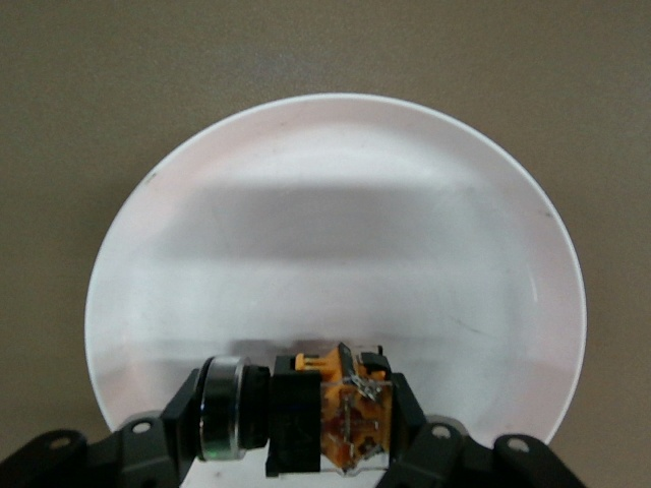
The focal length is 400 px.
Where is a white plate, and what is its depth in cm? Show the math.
Position in the image: (317, 221)
Edges: (99, 255), (579, 276)
Apparent size = √((579 - 99)² + (276 - 255)²) = 480 px
Actual size ≈ 16.5 cm
Depth = focal length · actual size / apparent size = 400 · 16.5 / 480 = 13.8 cm
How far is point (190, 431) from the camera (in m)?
0.128
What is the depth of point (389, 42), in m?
0.136
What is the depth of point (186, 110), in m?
0.138
